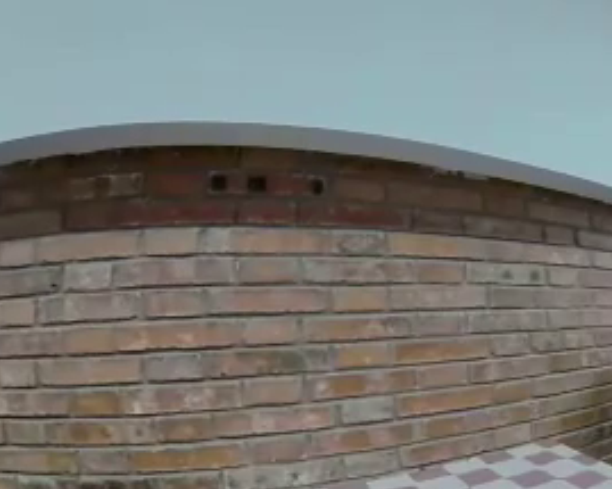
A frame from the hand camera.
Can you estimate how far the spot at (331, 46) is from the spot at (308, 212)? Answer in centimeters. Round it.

about 33 cm

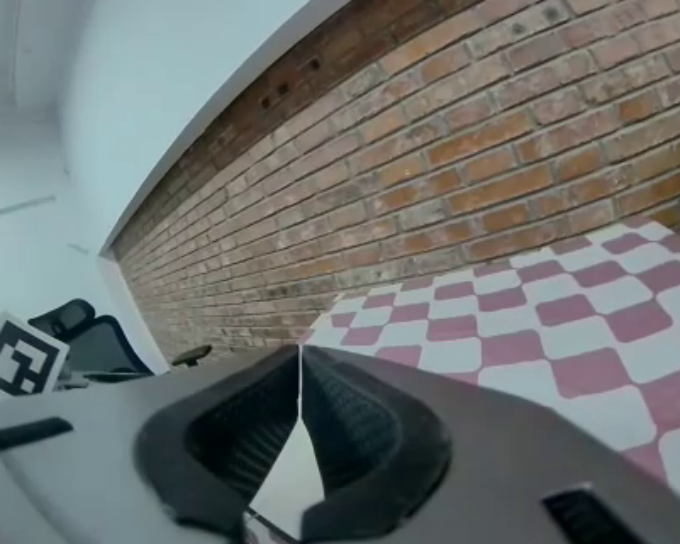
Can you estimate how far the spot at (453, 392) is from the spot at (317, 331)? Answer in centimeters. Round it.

about 58 cm

